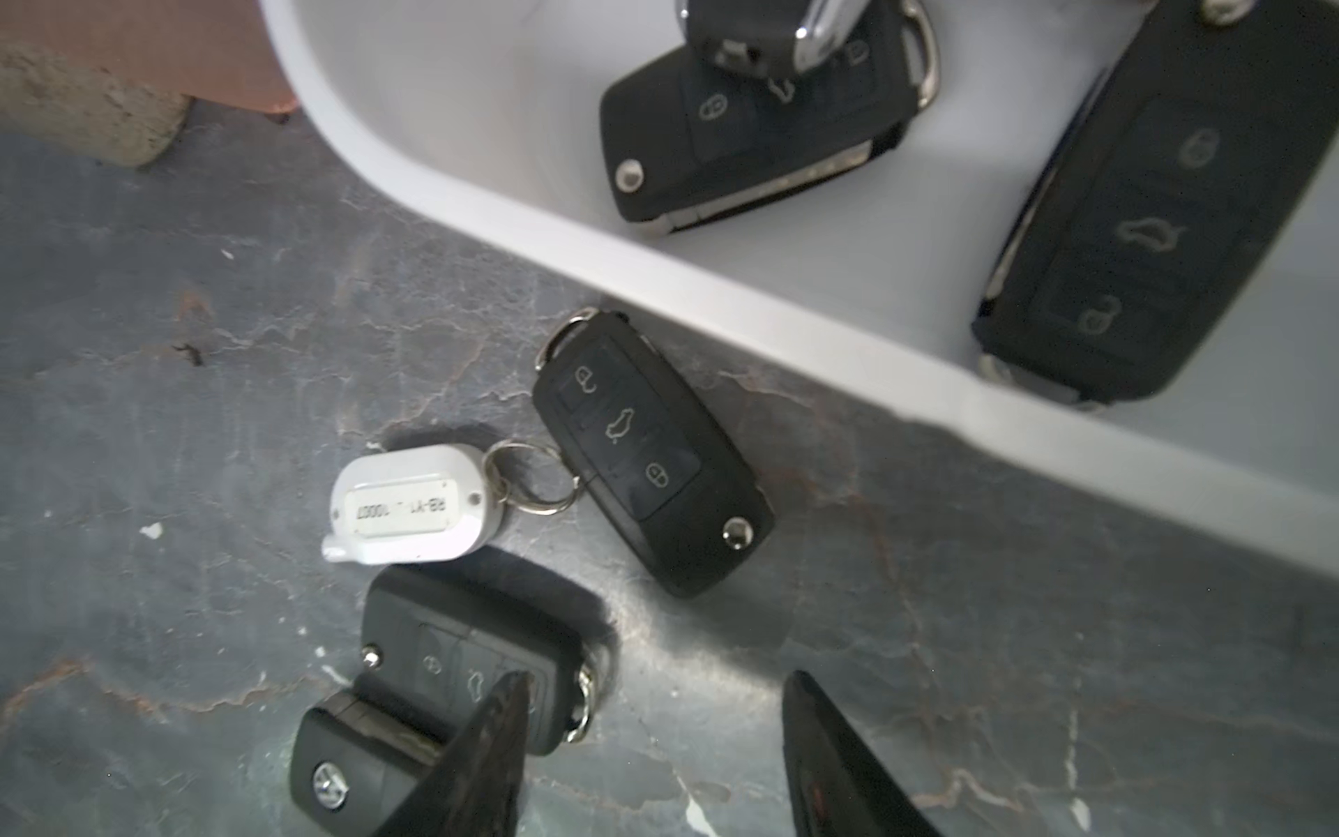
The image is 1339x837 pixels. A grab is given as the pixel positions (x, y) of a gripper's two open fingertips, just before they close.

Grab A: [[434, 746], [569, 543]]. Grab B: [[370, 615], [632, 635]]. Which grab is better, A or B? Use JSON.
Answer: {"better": "B", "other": "blocked"}

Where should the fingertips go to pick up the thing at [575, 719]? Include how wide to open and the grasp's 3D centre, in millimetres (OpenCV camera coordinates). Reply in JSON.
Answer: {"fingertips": [[380, 419], [515, 715]], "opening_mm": 90, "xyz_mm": [-62, 40, 137]}

